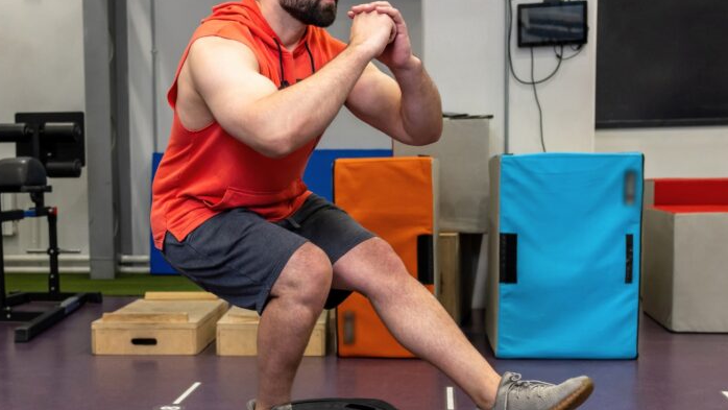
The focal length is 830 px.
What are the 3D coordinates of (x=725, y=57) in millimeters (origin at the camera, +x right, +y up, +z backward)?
(2632, 1078, -6384)

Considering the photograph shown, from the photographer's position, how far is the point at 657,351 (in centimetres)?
407

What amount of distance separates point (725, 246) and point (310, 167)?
298 cm

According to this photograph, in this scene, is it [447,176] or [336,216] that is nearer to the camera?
[336,216]

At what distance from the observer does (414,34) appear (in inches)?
259

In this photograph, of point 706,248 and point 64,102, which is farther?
point 64,102

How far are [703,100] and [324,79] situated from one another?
530 cm

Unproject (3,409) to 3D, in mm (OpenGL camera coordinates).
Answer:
(-1384, -787, -3053)

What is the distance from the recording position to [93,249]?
630cm

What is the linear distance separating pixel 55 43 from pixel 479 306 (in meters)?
4.07

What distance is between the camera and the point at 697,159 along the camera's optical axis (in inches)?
255

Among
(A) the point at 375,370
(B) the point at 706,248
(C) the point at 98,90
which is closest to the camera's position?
(A) the point at 375,370

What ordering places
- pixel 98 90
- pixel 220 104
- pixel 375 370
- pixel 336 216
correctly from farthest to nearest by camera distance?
pixel 98 90, pixel 375 370, pixel 336 216, pixel 220 104

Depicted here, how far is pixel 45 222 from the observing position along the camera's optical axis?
6.64 metres

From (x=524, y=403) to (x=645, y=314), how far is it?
342cm

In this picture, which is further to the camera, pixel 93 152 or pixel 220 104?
pixel 93 152

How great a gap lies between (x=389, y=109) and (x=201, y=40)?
58cm

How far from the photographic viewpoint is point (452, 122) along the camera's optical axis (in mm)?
4676

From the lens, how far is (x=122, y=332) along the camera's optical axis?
3.97 meters

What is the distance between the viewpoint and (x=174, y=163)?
6.99 ft

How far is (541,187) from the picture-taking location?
383cm

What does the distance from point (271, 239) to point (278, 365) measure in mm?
346

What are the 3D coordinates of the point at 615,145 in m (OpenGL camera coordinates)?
(1.89, 0.45, -6.50)
